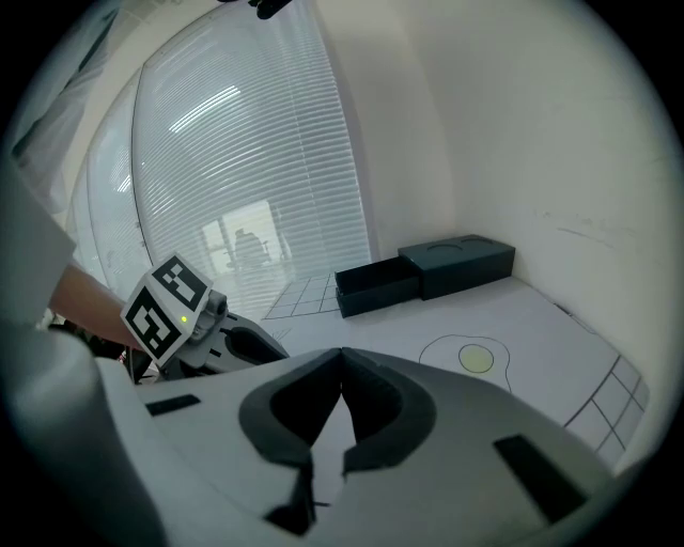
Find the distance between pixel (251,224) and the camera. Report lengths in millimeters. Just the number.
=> 508
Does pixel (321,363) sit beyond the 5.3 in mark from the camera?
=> no
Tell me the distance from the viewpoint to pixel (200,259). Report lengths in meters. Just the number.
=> 0.552
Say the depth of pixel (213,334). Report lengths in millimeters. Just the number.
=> 141
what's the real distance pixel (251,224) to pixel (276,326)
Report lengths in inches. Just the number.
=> 15.0
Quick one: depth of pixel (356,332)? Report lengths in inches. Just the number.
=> 10.2
